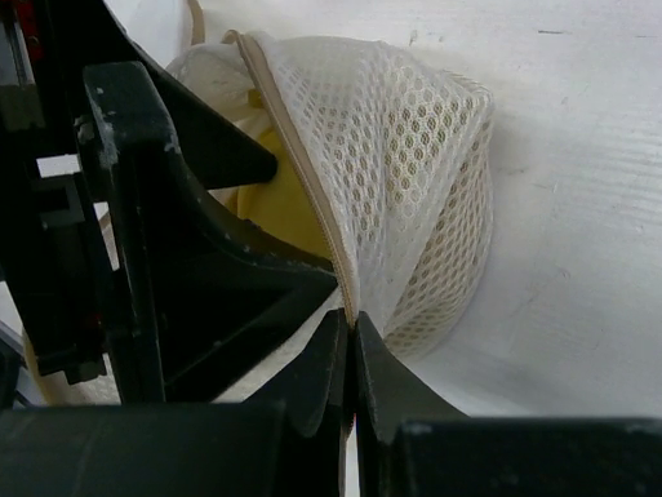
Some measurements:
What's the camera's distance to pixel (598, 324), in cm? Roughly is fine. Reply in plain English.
In camera coordinates, pixel (598, 324) has a depth of 19 centimetres.
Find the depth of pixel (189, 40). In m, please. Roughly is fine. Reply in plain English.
The distance from the camera to pixel (189, 40) is 0.31 metres.
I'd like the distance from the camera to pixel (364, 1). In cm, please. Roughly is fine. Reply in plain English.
The camera sees pixel (364, 1) at a depth of 25 centimetres.
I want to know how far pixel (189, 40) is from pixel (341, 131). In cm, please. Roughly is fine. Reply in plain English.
The segment joining pixel (189, 40) and pixel (341, 131) has a length of 20 centimetres.
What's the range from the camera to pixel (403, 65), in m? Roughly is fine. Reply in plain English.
The z-distance from the camera to pixel (403, 65) is 0.16 metres.
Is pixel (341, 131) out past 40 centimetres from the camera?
no
